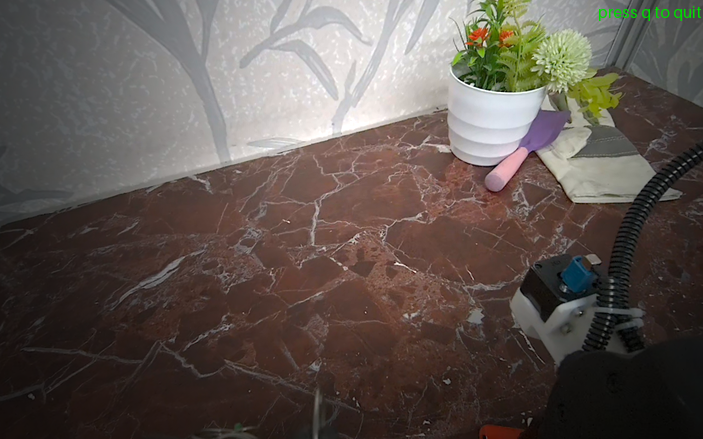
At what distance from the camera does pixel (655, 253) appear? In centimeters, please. 46.5
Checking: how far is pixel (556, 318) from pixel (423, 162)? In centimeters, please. 38.1
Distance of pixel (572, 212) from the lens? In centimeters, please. 51.4
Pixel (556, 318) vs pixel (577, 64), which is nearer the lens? pixel (556, 318)
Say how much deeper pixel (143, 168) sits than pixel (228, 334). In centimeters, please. 20.3
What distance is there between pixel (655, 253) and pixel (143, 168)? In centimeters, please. 70.4
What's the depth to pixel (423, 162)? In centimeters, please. 59.5
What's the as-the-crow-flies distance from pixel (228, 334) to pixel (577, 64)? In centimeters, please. 48.6
